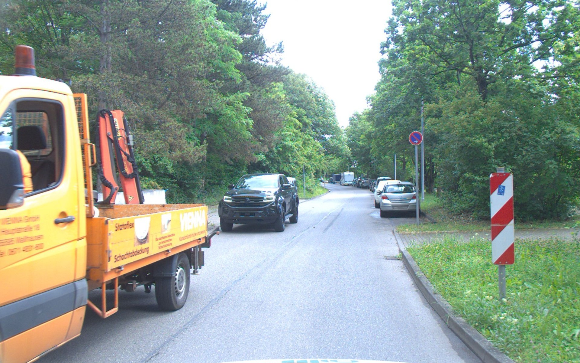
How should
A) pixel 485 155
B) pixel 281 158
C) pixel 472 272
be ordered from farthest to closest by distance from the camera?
pixel 281 158, pixel 485 155, pixel 472 272

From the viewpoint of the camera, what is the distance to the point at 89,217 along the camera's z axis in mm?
3819

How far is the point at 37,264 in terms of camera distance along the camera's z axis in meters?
3.24

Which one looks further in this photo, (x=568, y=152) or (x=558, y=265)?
(x=568, y=152)

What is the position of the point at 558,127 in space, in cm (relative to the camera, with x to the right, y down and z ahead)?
(769, -142, 1420)

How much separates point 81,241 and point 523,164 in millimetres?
13662

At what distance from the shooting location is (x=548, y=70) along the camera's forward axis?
16986 millimetres

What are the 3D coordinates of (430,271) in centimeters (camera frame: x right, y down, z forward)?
(208, 136, 751)

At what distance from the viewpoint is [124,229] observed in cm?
432

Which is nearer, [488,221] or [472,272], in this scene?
[472,272]

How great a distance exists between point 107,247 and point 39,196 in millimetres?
1374

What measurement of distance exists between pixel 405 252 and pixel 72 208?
296 inches

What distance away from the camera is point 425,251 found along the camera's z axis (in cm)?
951

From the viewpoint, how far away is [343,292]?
6.88 metres

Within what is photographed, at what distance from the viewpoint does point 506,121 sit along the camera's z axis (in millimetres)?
15147

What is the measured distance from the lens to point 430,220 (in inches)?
727

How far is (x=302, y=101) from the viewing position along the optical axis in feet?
246

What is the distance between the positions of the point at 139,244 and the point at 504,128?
12800 millimetres

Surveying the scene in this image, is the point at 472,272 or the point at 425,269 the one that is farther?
the point at 425,269

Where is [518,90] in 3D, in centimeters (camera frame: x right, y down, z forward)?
(685, -257, 1495)

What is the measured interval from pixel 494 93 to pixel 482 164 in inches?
162

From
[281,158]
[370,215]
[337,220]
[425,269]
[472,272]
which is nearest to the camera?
[472,272]

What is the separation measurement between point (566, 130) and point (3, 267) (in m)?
14.9
